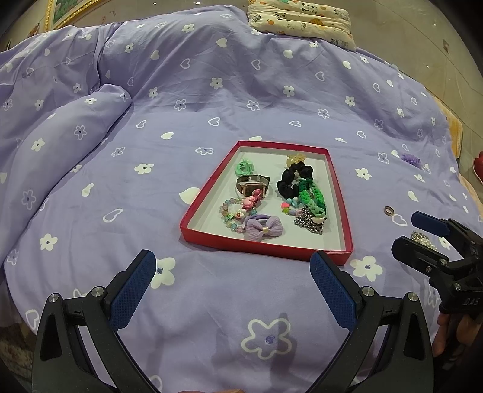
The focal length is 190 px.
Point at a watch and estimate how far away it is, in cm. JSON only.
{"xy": [252, 182], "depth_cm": 32.3}
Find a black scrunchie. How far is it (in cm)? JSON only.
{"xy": [287, 190], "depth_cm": 28.8}
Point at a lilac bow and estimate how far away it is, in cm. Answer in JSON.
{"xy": [270, 225], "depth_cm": 23.3}
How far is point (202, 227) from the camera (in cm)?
25.7
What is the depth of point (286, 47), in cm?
47.7
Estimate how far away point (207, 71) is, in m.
0.504
